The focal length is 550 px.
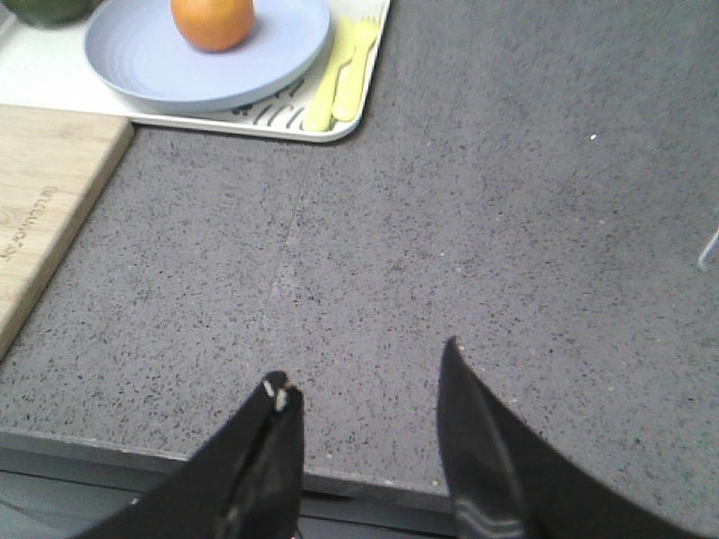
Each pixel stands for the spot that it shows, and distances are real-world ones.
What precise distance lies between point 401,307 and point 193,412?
14.5cm

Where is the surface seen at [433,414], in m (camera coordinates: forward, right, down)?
(0.325, 0.045, 0.093)

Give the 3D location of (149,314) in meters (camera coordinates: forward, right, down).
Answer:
(0.372, -0.138, 0.039)

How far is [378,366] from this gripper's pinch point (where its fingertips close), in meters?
0.231

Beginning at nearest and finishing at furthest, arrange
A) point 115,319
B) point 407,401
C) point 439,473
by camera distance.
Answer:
point 439,473
point 407,401
point 115,319

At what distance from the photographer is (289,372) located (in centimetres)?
34.4

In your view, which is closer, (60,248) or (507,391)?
(507,391)

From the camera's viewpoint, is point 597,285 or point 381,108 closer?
point 597,285

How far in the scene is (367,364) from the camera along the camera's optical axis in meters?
0.345

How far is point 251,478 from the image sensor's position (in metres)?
0.075

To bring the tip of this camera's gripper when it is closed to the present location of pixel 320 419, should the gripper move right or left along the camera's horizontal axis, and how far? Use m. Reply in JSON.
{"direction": "left", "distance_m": 0.024}

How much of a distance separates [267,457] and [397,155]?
0.389 meters

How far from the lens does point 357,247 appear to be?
1.304 feet

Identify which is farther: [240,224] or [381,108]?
[381,108]

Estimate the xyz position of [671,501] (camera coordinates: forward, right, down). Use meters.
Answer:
(0.293, 0.166, 0.129)

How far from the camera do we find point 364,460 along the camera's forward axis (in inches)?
12.27

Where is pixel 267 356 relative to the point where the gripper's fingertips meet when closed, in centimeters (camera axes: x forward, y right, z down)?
(23.4, -5.9, 3.2)

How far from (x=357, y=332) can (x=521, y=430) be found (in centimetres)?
27.5

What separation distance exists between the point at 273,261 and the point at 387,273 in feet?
0.266

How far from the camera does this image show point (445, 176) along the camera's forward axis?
43.8 centimetres

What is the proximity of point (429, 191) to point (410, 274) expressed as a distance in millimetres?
80

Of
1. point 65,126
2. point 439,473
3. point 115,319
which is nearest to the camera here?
point 439,473

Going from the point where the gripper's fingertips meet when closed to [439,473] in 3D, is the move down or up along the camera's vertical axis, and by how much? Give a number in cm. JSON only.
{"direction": "down", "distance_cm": 8.7}

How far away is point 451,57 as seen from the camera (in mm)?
530

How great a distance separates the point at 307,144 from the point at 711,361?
0.326 m

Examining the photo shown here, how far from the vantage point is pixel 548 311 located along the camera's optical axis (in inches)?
14.31

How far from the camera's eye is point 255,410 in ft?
0.308
